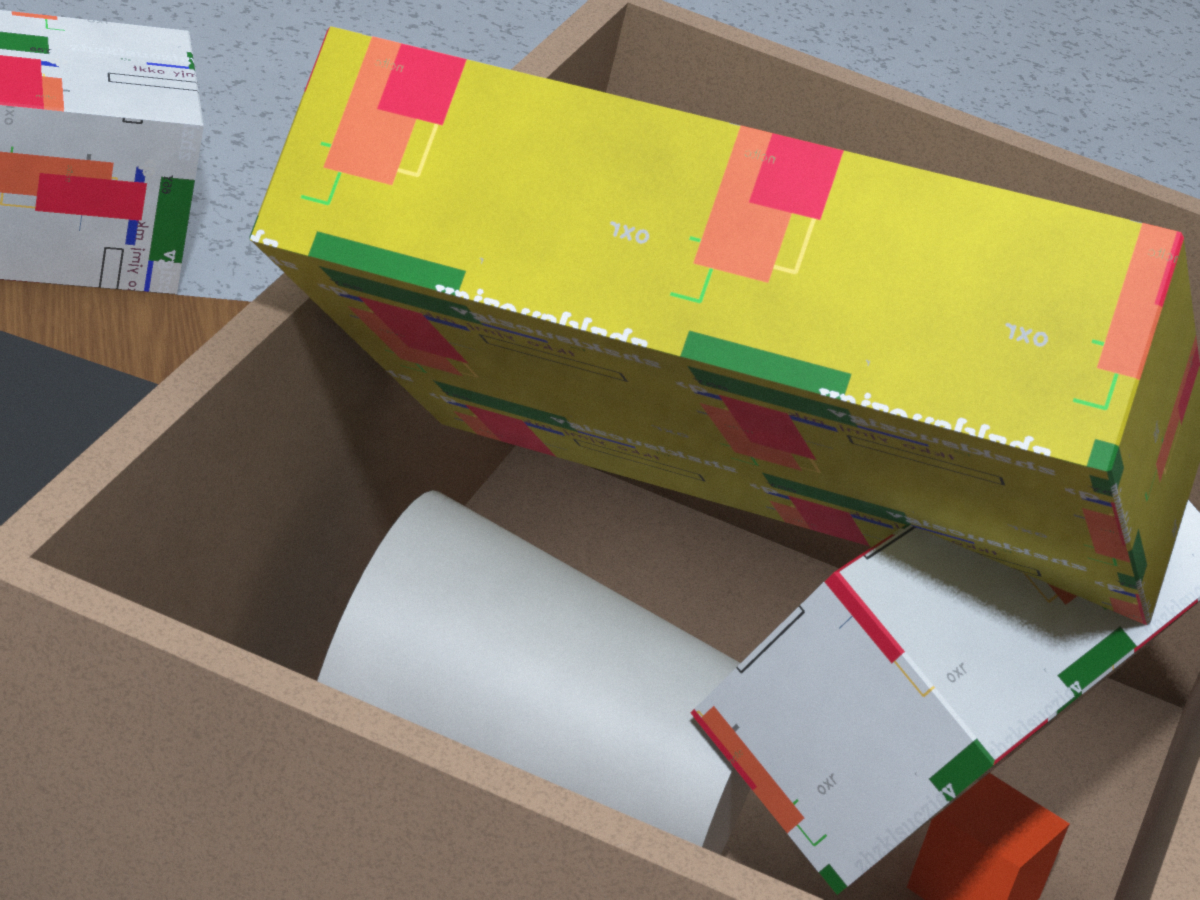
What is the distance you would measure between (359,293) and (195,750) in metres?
0.13

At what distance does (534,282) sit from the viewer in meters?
0.65

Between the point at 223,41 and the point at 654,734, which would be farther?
the point at 223,41

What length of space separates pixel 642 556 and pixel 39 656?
0.37 metres

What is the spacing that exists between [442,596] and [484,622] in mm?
13

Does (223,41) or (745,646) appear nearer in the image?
(745,646)

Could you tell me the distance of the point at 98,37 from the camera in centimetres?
101.9

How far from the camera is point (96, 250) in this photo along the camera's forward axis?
100.5 cm

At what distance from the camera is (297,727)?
1.916 feet

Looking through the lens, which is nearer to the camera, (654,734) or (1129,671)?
(654,734)

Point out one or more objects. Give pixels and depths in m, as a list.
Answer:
- cup (537, 670): 0.761 m
- block (988, 847): 0.814 m

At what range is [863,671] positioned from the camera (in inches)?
27.90

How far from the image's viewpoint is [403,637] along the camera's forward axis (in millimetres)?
762

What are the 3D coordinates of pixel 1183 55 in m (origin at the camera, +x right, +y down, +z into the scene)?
(0.284, -0.192, 1.403)

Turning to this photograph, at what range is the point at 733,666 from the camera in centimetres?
77.9

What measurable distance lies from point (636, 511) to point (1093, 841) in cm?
19.3

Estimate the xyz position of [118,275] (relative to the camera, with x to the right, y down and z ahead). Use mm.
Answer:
(-169, -61, 1012)

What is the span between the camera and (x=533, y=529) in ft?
3.10
